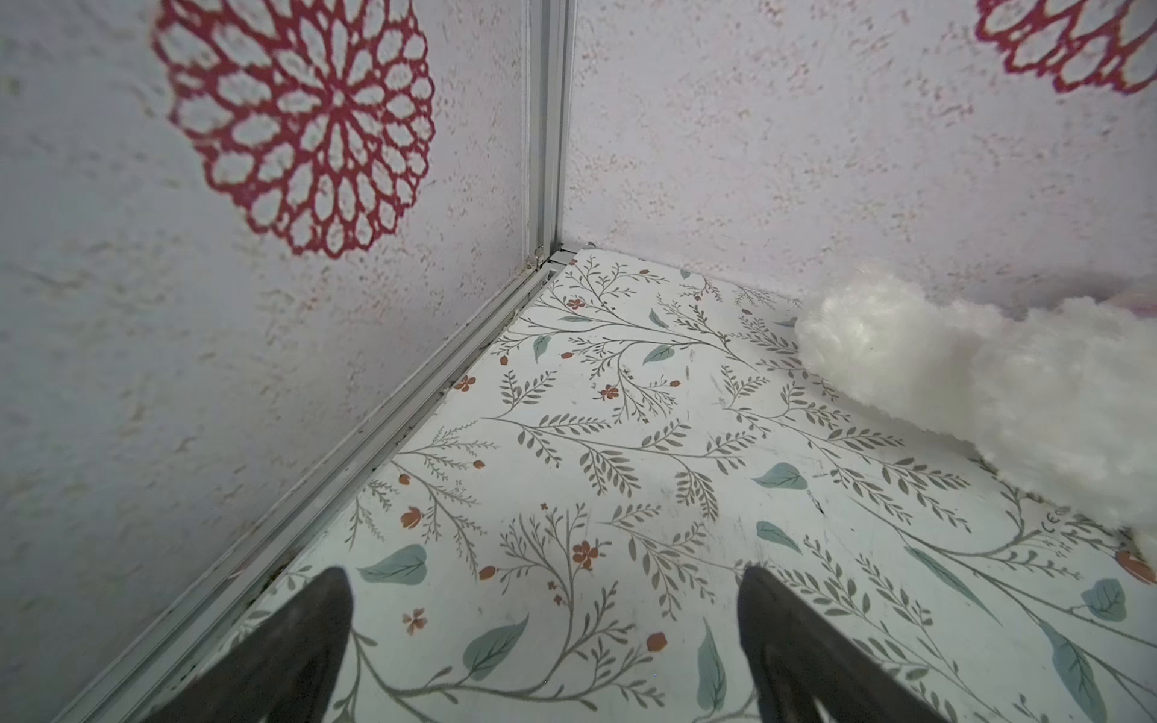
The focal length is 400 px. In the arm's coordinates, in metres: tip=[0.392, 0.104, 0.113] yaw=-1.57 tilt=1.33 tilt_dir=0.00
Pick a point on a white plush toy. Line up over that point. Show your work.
White plush toy: pixel (1001, 388)
Where the gripper would land: (548, 703)
Gap right in the picture ≈ 0.181 m
Gap up in the picture ≈ 0.076 m
Picture right, in the arm's axes = (cos(yaw), sin(yaw)) = (cos(-1.57), sin(-1.57)) = (0.001, -1.000)
Picture up, in the arm's axes = (-sin(yaw), cos(yaw)) = (1.000, 0.001)
Move = gap right × picture right + gap up × picture up = 0.181 × (0.001, -1.000) + 0.076 × (1.000, 0.001) = (0.076, -0.181) m
New position = tip + move = (0.392, 0.104) + (0.076, -0.181) = (0.468, -0.077) m
Length of the move = √(0.076² + (-0.181)²) = 0.196 m
Lined up to begin with (within 0.02 m)? 0.196 ≥ 0.02, so no
